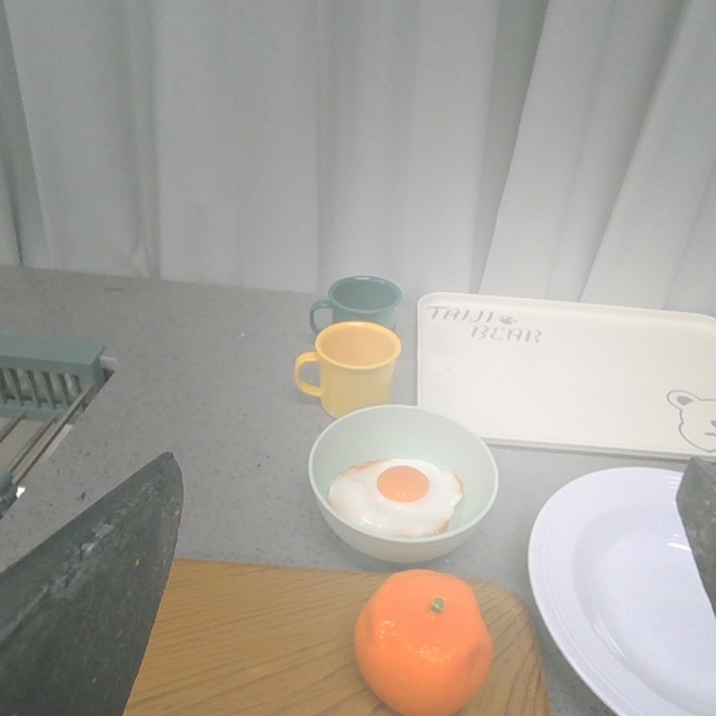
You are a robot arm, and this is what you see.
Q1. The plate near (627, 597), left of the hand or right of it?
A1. My answer: right.

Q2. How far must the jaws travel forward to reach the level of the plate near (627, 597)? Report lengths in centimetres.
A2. Around 19.3 cm forward.

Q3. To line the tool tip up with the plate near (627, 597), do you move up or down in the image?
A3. Down from the camera's view.

